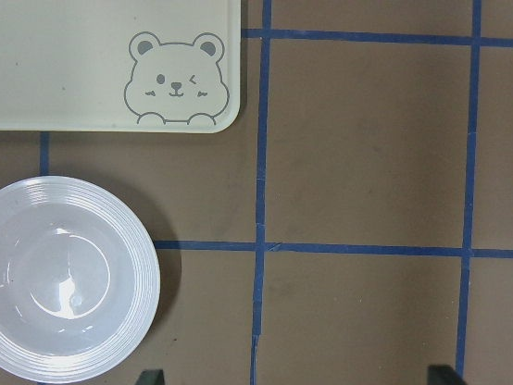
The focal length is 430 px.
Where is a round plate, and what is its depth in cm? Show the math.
Location: (60, 277)
Opposite edges: (62, 177), (62, 383)
Apparent size = 383 - 177 = 206 px
Physical size ≈ 22.5 cm
Depth = focal length * physical size / apparent size = 430 * 22.5 / 206 = 47.0 cm
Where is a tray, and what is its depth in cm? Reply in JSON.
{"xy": [56, 74], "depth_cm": 47.3}
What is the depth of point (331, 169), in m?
0.489
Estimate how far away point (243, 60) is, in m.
0.480
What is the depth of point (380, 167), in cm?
49.0
